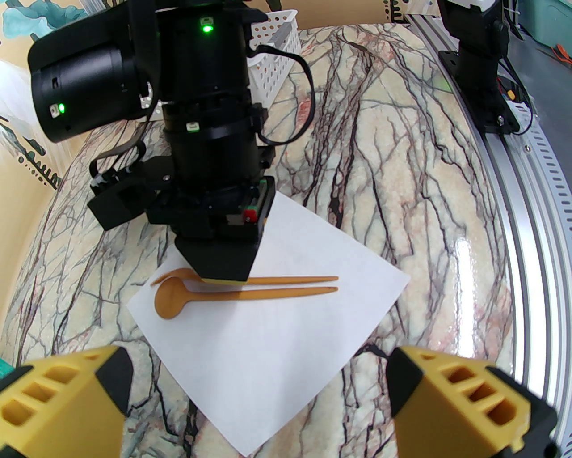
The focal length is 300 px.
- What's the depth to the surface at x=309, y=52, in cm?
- Somewhere near 45.6 centimeters.
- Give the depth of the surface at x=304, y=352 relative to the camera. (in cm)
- It's about 21.4 centimeters away.
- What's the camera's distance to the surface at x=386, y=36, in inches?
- The depth is 16.8 inches.
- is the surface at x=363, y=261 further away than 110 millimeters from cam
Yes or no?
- Yes.
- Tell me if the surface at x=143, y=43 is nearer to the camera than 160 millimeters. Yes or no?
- Yes.
